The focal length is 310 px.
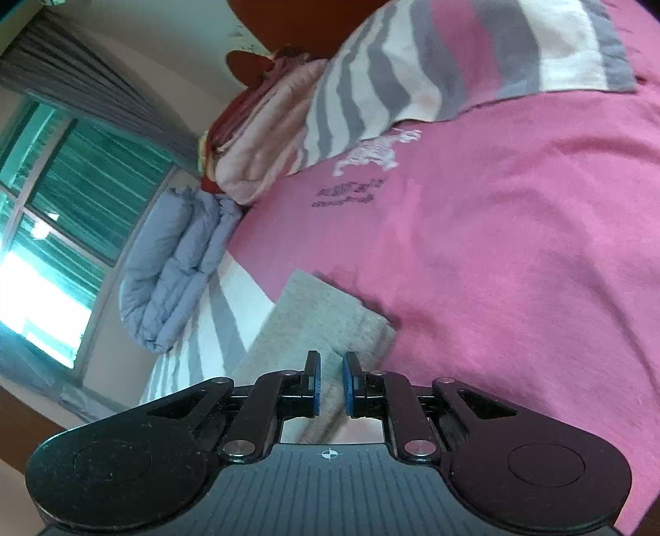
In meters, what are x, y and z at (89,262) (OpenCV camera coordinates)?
(-1.480, -0.144, 1.429)

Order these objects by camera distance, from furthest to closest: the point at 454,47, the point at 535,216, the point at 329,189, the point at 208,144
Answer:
the point at 208,144
the point at 329,189
the point at 454,47
the point at 535,216

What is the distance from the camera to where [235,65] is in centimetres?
101.3

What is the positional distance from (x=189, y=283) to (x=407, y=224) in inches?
30.66

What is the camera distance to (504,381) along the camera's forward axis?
113mm

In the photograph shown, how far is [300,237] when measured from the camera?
396mm

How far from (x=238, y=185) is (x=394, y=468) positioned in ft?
2.81

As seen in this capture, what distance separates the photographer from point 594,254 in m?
0.10

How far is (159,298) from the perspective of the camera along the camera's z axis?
82.8 cm

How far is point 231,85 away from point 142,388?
185.0 cm

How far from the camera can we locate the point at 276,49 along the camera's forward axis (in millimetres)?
803

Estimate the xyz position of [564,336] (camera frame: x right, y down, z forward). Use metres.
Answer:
(0.095, 0.021, 0.099)

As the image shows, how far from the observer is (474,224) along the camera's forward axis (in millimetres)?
170

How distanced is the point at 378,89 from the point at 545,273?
0.35 meters

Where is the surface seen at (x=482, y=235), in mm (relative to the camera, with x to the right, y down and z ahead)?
(86, -29, 161)

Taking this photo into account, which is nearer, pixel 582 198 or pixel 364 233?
pixel 582 198

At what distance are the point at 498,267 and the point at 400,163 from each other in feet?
0.60

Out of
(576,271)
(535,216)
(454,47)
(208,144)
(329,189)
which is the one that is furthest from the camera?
(208,144)

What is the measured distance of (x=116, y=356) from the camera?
1503 mm

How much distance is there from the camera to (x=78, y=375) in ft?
4.57

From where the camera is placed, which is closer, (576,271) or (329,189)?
(576,271)

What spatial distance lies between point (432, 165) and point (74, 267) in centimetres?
203.7

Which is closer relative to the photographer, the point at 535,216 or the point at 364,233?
the point at 535,216
